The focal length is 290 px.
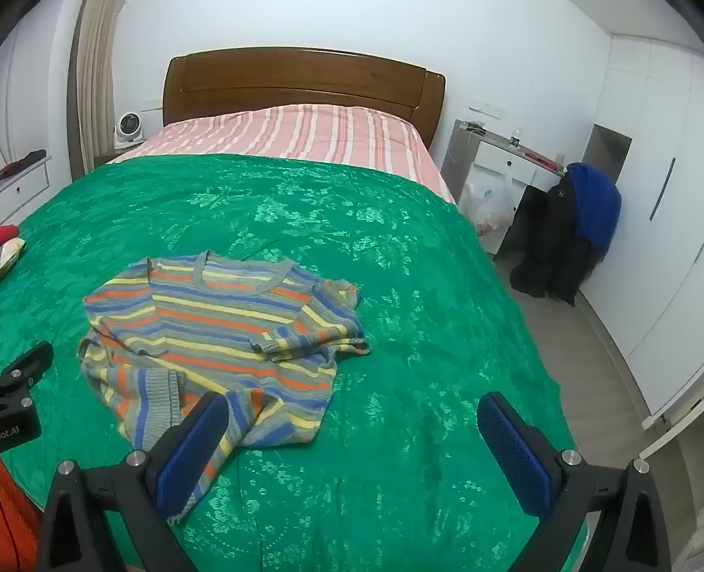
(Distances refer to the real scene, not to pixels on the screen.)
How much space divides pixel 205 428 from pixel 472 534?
29.4cm

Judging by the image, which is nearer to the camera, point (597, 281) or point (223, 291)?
point (223, 291)

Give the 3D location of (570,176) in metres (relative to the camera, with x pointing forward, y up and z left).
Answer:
(1.304, 0.680, -1.296)

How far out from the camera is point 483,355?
0.400 m

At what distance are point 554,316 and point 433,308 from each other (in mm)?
1680

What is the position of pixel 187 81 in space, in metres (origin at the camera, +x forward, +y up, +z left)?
(1.283, 1.301, 1.019)

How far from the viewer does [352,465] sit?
0.255 metres

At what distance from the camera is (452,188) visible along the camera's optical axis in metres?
1.614

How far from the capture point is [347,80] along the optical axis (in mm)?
1405

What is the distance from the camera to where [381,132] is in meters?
1.337

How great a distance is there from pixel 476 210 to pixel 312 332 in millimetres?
1454

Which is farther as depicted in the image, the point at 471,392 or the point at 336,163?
the point at 336,163

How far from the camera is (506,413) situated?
0.290ft

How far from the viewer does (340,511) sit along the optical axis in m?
0.215

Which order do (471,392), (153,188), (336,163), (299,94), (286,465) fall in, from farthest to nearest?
1. (299,94)
2. (336,163)
3. (153,188)
4. (471,392)
5. (286,465)

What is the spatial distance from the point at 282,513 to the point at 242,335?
222 mm

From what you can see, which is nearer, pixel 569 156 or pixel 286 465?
pixel 286 465

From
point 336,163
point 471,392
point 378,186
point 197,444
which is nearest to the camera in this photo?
point 197,444

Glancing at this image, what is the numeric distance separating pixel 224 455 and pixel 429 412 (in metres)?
0.235

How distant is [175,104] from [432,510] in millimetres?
2159

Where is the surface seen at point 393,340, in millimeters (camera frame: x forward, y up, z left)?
(402, -75, -58)

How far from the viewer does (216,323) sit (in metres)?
0.360

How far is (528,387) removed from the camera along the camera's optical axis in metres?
0.376
